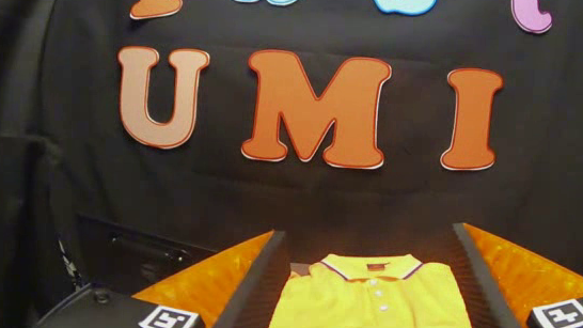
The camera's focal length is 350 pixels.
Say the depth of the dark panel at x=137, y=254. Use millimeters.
649 millimeters

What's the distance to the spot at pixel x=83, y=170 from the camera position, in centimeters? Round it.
105 centimeters

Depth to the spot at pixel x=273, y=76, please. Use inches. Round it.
35 inches

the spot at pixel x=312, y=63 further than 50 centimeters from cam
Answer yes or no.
yes

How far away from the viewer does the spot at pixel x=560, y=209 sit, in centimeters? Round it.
83 centimeters

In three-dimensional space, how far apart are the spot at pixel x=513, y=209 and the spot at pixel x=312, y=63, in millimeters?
733 millimeters

